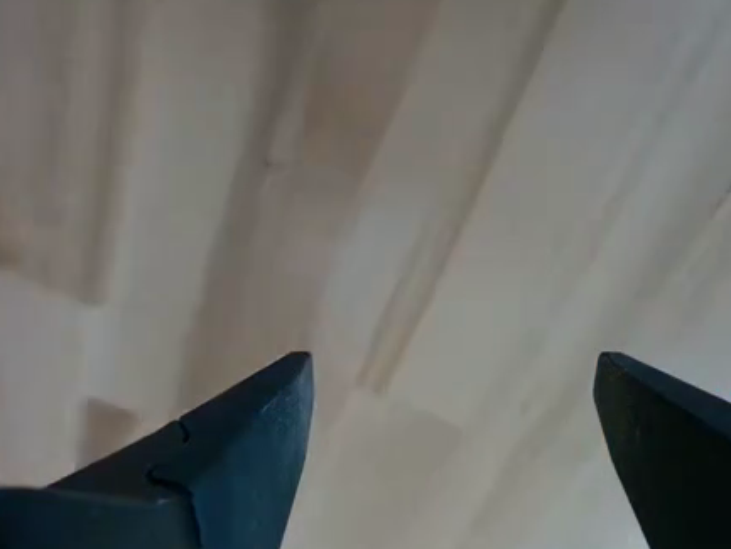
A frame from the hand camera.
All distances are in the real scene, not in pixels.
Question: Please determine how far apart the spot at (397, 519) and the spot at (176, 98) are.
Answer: approximately 0.172 m

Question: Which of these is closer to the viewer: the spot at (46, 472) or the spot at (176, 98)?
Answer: the spot at (176, 98)

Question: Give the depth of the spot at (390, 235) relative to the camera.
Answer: approximately 0.167 m

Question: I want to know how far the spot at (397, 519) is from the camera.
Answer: approximately 0.218 m

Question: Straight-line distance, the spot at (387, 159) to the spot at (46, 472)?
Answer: approximately 0.199 m

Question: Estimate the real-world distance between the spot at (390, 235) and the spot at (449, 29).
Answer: approximately 0.060 m

